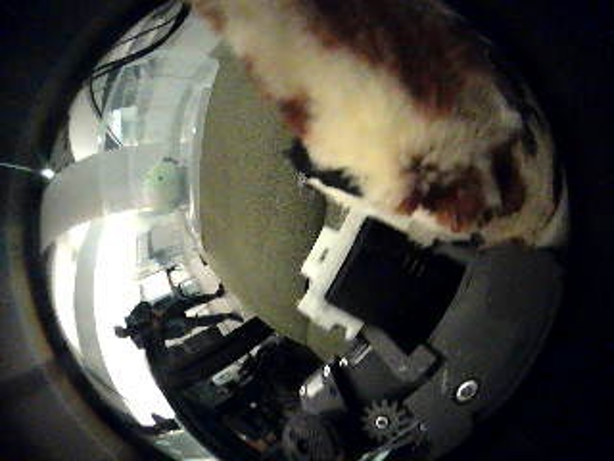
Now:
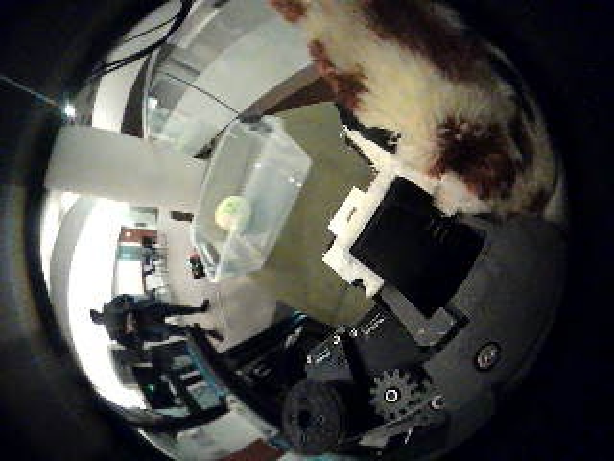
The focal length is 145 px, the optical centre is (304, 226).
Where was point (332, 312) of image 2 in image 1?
[297, 331]
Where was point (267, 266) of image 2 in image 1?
[207, 247]
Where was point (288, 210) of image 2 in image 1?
[197, 149]
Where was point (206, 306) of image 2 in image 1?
[221, 291]
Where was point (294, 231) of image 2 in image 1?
[209, 181]
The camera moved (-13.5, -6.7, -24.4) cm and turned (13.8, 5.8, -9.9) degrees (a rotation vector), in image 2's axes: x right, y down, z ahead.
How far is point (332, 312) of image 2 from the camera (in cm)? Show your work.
Same point in image 1: (297, 331)
Lens distortion: too large to triangulate
Depth ≈ 37.6 cm
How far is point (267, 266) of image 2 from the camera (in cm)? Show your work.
Same point in image 1: (207, 247)
Lens distortion: too large to triangulate
Depth ≈ 50.2 cm
